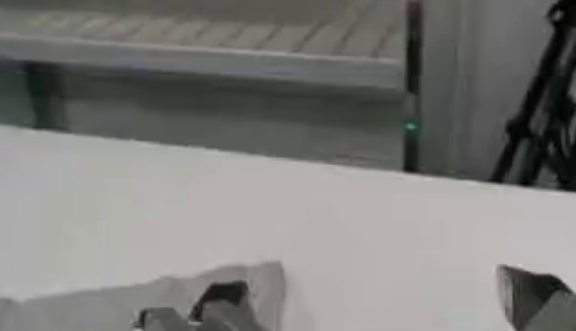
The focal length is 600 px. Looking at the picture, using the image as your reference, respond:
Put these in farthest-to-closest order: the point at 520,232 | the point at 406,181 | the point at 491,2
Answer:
the point at 491,2 → the point at 406,181 → the point at 520,232

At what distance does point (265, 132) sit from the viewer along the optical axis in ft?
4.40

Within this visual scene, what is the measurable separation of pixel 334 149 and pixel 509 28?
0.44 m

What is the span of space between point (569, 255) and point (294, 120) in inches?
39.07

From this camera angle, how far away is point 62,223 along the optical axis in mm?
406

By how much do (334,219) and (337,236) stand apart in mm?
16

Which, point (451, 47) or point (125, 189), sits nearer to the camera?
point (125, 189)

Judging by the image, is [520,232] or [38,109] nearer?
[520,232]

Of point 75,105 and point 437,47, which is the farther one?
point 75,105

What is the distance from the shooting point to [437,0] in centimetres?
111.0

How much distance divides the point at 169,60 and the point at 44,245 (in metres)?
0.56

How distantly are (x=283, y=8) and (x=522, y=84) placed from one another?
0.51 metres

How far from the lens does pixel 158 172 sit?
452 mm

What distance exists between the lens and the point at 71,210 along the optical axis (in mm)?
419

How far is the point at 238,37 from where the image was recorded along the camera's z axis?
3.138ft

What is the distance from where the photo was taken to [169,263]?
36.1 cm

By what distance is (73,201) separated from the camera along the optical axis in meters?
0.43

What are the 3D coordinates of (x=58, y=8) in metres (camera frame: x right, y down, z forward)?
(-0.415, -0.289, 1.161)

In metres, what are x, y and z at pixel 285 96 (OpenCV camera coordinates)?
(-0.002, -0.145, 1.283)

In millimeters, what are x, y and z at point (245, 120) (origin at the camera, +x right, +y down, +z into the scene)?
(-89, -99, 1344)

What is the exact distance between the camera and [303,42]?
91.1 cm

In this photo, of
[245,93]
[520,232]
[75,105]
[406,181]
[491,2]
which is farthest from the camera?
[75,105]

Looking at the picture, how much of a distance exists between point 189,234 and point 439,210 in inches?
6.24
